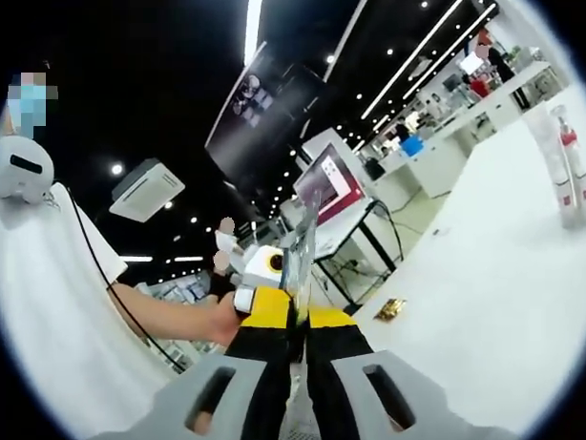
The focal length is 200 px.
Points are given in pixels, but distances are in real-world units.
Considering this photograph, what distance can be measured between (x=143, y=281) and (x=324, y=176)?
6092 mm

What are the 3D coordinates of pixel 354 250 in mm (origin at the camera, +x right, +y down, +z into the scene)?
(647, 323, 2045)

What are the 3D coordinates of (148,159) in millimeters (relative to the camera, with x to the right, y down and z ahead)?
(-1700, -696, 1847)

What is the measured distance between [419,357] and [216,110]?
9.724 feet

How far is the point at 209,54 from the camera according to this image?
1426 mm

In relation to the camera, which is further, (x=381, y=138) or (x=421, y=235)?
(x=381, y=138)

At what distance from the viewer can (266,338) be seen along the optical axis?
7.3 centimetres

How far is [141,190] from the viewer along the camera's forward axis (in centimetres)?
195.5

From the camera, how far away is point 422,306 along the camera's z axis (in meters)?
0.296

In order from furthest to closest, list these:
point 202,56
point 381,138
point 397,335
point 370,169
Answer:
point 381,138
point 370,169
point 202,56
point 397,335

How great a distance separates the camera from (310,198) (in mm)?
848

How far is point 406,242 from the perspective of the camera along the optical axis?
7.207ft

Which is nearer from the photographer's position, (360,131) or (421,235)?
(421,235)

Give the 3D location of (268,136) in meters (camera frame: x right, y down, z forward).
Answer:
(-0.090, -0.308, 0.694)

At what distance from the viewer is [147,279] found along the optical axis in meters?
4.578

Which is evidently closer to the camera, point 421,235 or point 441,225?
point 441,225

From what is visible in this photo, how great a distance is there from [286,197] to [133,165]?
4353 millimetres

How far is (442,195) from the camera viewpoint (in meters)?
2.393

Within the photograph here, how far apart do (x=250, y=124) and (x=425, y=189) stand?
292.4 centimetres

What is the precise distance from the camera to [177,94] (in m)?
1.657

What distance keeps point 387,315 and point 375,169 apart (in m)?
3.599

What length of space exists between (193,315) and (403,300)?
15.91 inches

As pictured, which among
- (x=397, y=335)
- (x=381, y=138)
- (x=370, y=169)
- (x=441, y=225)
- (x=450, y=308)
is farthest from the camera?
(x=381, y=138)
